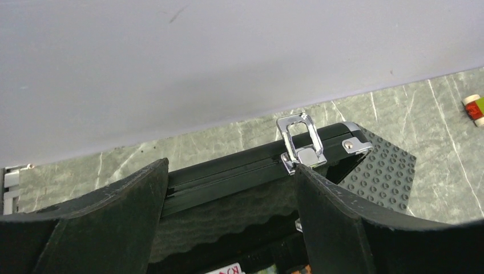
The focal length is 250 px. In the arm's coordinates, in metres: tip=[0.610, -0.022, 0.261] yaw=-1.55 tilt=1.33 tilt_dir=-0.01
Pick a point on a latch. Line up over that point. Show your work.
Latch: at (306, 155)
Going straight down, the gripper lands at: (230, 168)
Error right in the image ≈ 0.046 m
Error up in the image ≈ 0.008 m
Image right, in the arm's axes = (cos(yaw), sin(yaw)) = (cos(-1.55), sin(-1.55)) = (0.021, -1.000)
Image up, in the arm's axes = (-sin(yaw), cos(yaw)) = (1.000, 0.021)
Move = error right × image right + error up × image up = 0.046 × (0.021, -1.000) + 0.008 × (1.000, 0.021) = (0.009, -0.046) m
New position = tip + move = (0.610, -0.022) + (0.009, -0.046) = (0.619, -0.068) m
Length of the move = √(0.009² + (-0.046)²) = 0.047 m
Already lined up (within 0.02 m)? 0.047 ≥ 0.02, so no
